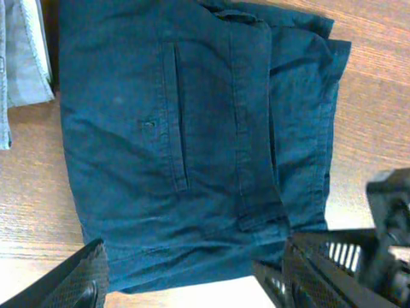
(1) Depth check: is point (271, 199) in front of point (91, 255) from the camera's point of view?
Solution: No.
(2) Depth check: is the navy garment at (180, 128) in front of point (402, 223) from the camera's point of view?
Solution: No.
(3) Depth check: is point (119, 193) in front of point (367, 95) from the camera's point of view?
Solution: Yes.
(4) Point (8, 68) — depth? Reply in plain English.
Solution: 22.4 centimeters.
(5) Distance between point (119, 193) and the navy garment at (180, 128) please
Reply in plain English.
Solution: They're about 8.4 centimeters apart.
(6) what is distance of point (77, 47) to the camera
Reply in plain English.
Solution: The depth is 24.3 centimeters.
